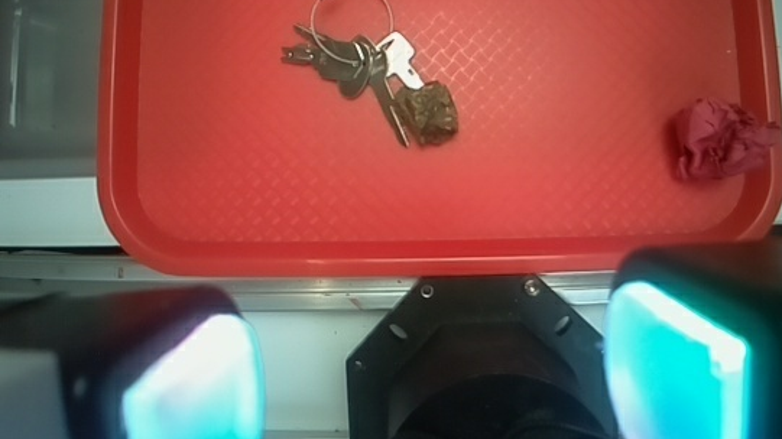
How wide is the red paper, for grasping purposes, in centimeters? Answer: Roughly 5.2 cm.
